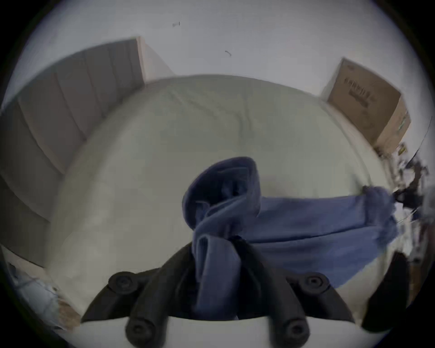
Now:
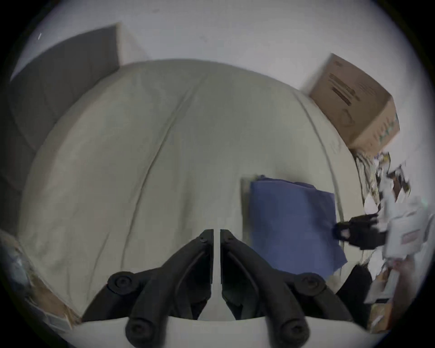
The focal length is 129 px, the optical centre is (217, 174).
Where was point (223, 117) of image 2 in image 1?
[282, 140]
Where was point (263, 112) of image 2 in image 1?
[307, 130]
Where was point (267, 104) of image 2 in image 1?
[306, 120]
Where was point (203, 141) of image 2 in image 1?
[278, 165]
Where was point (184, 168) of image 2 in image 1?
[273, 193]
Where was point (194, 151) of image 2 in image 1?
[275, 176]
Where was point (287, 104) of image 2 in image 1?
[319, 116]
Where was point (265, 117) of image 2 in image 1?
[310, 134]
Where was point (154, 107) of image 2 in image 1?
[216, 132]
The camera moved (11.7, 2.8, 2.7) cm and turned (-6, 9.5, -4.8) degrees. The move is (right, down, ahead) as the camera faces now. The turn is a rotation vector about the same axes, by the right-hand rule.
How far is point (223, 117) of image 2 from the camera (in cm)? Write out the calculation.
In image 1: (282, 140)
Lens distortion: too large to triangulate
Depth ≈ 30.1 cm
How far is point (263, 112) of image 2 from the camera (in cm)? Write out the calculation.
In image 1: (307, 130)
Lens distortion: too large to triangulate
Depth ≈ 36.2 cm
